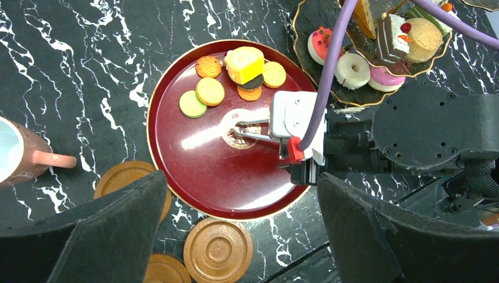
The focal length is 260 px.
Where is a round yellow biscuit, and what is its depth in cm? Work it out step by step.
Location: (210, 91)
Edge pixels: (196, 91), (224, 91)
Size in pixels = 224 - 196 = 28 px
True size ≈ 4.7 cm
Depth = focal length × true size / size in pixels = 260 × 4.7 / 28 = 43.6 cm
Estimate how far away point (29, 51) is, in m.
0.379
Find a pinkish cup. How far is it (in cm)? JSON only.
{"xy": [26, 155], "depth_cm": 27.9}
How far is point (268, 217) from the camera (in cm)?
40.6
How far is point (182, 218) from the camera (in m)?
0.400
